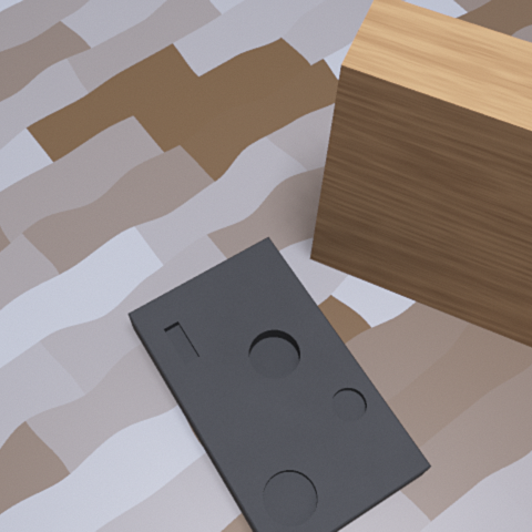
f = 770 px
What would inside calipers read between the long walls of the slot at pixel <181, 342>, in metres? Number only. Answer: 0.006
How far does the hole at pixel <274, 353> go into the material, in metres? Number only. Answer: 0.008
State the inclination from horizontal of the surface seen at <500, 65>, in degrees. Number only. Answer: 0
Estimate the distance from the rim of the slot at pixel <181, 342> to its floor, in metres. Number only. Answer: 0.003
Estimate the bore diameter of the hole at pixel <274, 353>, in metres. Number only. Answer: 0.018
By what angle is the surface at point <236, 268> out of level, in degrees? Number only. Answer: 0
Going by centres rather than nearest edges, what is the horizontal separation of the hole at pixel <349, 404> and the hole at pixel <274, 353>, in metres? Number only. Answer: 0.031
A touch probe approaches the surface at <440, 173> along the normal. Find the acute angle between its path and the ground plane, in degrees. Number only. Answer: 0
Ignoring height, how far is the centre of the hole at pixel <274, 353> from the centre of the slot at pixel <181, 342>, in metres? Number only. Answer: 0.033
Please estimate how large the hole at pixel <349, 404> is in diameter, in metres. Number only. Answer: 0.012
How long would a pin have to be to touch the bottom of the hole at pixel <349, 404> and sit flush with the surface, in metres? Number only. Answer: 0.003
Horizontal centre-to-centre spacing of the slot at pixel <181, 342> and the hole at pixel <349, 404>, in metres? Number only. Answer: 0.062
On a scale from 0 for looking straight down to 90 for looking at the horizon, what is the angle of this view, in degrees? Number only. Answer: 26
